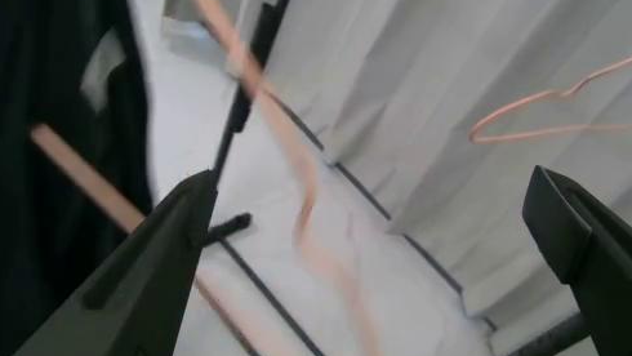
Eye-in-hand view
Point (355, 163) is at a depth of 1.679 meters.
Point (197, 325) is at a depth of 1.072 meters.
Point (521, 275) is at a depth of 1.266 meters.
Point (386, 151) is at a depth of 1.589 meters.
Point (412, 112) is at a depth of 1.478 meters.
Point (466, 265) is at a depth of 1.450 meters.
